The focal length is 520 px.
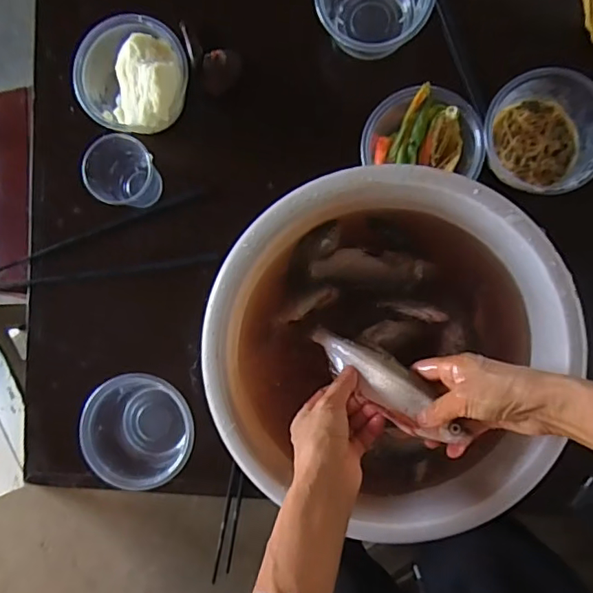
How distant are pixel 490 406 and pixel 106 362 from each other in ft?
1.391

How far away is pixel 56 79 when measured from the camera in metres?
0.603

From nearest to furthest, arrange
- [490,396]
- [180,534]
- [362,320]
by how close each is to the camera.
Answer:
[490,396]
[362,320]
[180,534]

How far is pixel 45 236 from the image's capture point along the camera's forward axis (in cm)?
60.3

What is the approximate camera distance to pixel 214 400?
0.455m

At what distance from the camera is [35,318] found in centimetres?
59.9

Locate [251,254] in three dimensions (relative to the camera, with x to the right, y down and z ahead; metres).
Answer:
(-0.040, -0.036, 0.464)

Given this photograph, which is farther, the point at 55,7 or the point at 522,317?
the point at 55,7

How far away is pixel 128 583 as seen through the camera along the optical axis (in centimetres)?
124.1

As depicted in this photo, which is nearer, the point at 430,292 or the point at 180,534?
the point at 430,292

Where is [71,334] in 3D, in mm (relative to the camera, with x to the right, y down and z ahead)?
(-258, 44, 596)

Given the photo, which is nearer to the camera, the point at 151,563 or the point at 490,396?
the point at 490,396

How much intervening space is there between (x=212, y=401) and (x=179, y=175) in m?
0.278

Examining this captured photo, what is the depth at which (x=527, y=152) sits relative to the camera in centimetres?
54.2

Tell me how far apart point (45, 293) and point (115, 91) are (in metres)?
0.240

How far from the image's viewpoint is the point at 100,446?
1.782 ft

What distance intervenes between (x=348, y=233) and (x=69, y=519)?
1117 mm

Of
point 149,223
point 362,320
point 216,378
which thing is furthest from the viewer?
point 149,223

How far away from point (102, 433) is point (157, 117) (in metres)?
0.332

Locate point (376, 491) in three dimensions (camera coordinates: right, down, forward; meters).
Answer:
(0.077, 0.188, 0.497)

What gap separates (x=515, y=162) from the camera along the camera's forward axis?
53.6 centimetres

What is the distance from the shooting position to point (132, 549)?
1249mm

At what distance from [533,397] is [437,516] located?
0.480ft
